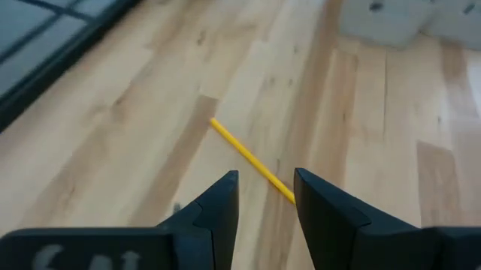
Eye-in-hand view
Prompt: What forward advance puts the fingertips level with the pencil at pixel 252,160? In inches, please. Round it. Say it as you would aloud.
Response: Seven inches

